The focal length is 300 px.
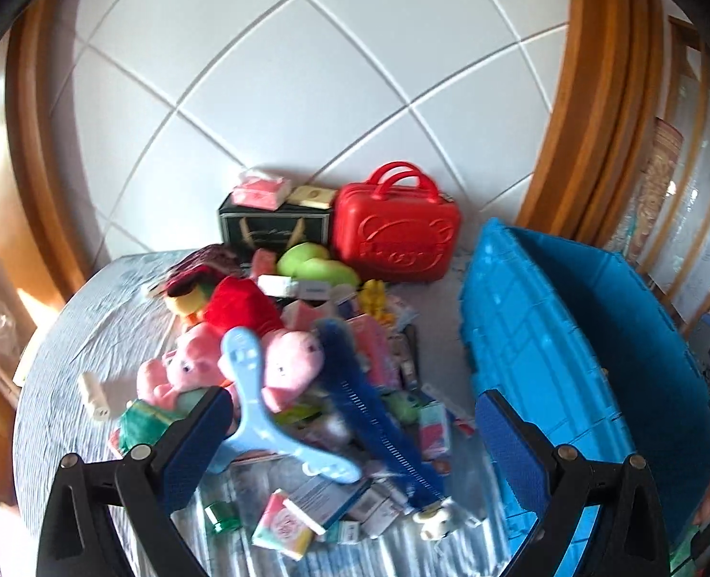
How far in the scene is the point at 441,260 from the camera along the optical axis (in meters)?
0.729

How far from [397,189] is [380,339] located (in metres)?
0.379

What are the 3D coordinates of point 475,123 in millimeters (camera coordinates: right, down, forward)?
(343, -478, 699)

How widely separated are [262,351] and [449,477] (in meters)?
0.369

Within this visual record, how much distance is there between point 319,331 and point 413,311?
290 millimetres

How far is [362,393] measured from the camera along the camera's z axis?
1.282 feet

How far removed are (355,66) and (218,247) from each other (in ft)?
1.802

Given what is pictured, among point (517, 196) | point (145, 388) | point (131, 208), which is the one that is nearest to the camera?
point (145, 388)

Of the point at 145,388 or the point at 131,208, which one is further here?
the point at 131,208

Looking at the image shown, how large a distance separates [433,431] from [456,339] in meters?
0.289

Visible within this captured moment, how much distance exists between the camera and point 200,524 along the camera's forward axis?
29.3 cm

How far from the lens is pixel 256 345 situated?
342 mm

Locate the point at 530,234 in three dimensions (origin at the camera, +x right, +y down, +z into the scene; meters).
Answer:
(0.327, -0.105, 0.475)

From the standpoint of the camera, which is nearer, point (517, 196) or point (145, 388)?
point (145, 388)

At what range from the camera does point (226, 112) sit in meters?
0.589

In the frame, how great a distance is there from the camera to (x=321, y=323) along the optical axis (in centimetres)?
41.0

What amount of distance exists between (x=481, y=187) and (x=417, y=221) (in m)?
0.375

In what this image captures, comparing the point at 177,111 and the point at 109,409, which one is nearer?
the point at 109,409

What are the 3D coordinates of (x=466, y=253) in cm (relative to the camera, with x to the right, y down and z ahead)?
(38.0, -12.2, 95.2)

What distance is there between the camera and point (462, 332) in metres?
0.548

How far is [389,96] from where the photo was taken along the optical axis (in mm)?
635

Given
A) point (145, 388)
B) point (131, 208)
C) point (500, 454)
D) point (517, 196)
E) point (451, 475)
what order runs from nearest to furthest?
1. point (500, 454)
2. point (145, 388)
3. point (451, 475)
4. point (131, 208)
5. point (517, 196)

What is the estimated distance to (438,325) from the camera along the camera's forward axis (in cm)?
67.7
